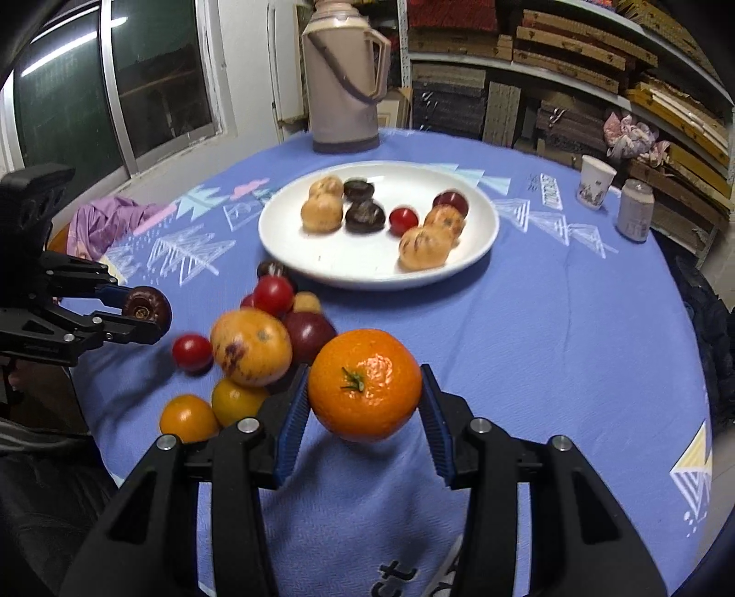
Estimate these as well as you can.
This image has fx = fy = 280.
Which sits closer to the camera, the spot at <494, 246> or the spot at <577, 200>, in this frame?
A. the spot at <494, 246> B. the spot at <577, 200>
A
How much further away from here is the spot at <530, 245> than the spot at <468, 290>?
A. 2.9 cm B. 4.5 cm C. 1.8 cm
B
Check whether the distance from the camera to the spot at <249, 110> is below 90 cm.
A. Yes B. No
B
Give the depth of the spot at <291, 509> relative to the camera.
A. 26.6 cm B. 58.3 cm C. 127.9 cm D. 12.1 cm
D
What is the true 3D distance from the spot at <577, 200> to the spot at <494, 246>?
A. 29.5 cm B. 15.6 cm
A
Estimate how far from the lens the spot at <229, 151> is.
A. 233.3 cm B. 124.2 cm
B
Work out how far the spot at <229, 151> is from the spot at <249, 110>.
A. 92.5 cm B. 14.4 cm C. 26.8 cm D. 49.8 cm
C
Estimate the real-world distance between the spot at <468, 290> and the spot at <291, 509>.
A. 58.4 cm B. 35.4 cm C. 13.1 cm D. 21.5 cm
D
